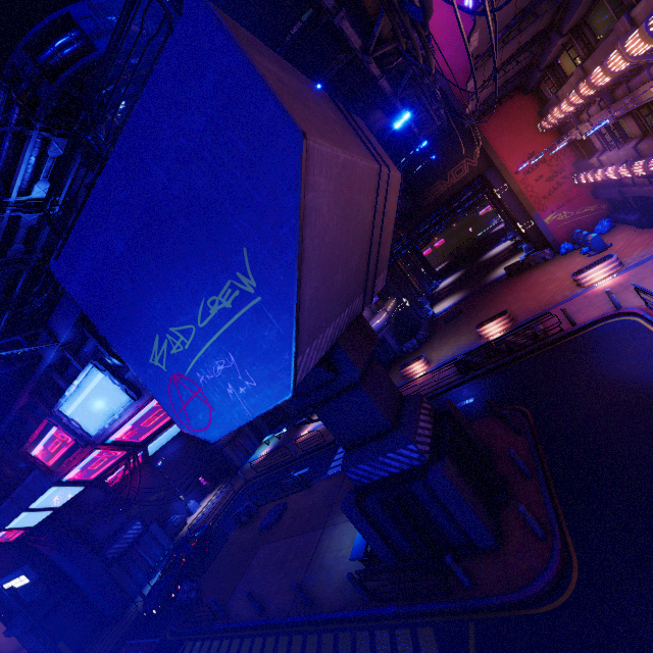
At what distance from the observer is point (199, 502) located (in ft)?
109

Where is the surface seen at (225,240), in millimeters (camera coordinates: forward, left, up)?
(6270, 1930, 1656)

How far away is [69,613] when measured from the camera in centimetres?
2214

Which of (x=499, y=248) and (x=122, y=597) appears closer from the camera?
(x=122, y=597)

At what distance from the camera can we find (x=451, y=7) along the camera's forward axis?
79.0ft

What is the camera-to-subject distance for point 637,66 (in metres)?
13.1

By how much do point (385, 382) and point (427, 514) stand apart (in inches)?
165

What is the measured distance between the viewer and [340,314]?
9.44 m

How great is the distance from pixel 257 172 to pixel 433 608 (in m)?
11.7

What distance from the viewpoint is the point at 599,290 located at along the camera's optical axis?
17.8 m

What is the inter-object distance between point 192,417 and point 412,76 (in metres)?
16.6

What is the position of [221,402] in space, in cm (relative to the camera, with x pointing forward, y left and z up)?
(788, 252, -184)

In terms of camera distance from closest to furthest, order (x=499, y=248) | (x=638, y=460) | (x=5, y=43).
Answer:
1. (x=638, y=460)
2. (x=499, y=248)
3. (x=5, y=43)

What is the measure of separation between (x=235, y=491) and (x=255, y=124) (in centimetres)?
3057

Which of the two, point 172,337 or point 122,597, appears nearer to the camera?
point 172,337

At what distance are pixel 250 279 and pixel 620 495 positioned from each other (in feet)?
35.7

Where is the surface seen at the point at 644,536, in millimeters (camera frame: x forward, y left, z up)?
(7512, -7312, -4824)

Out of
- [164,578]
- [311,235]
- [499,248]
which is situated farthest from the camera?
[499,248]

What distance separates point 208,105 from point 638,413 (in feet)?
46.6

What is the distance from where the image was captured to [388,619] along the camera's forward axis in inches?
386

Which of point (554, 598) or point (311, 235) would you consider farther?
point (554, 598)

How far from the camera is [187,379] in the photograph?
8.05m

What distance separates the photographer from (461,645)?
8016 mm
